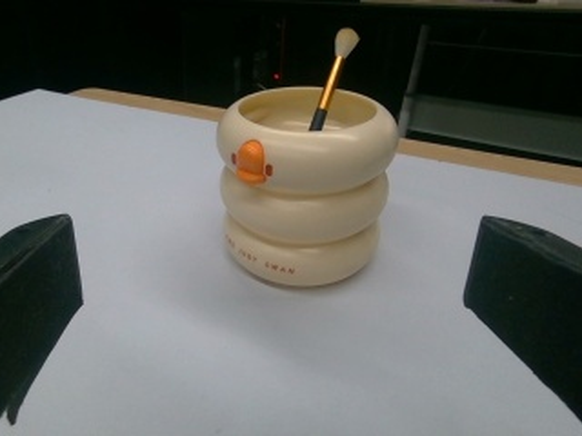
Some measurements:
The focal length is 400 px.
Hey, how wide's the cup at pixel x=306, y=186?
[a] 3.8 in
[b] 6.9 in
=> [a]
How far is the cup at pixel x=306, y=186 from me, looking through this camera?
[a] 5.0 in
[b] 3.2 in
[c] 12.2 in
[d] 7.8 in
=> [d]
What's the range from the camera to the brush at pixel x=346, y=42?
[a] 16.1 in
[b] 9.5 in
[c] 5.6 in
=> [b]
